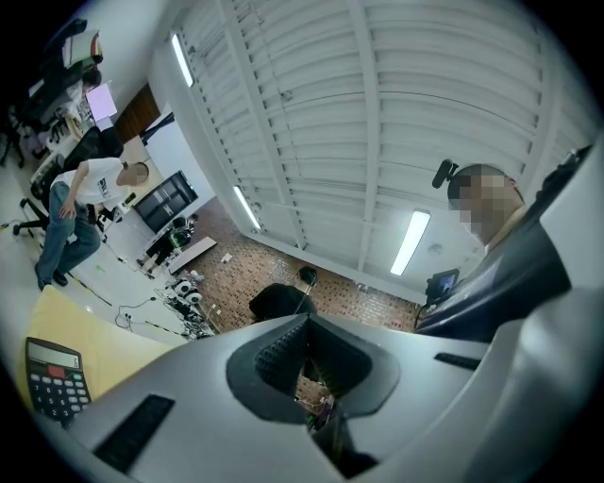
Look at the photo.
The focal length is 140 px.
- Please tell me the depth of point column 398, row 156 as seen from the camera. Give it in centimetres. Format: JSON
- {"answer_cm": 123.6}
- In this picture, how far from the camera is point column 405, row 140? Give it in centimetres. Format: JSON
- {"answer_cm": 108.5}
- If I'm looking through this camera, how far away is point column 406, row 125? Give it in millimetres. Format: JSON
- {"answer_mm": 981}
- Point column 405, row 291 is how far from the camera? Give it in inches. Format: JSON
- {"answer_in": 89.2}
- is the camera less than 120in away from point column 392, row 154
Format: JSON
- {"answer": true}
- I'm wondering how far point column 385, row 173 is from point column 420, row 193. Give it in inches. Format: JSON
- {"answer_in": 19.5}
